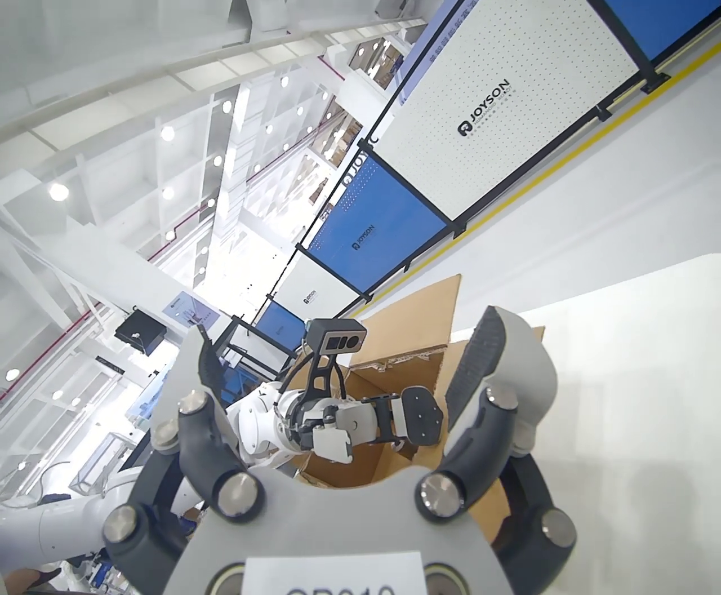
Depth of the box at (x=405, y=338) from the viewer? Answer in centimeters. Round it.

45

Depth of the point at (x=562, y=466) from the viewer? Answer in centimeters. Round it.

30

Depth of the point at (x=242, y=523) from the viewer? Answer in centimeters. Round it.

5

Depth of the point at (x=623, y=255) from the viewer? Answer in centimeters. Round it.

100

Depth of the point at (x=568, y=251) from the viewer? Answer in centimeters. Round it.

126

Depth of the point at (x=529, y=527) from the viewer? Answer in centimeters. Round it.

6

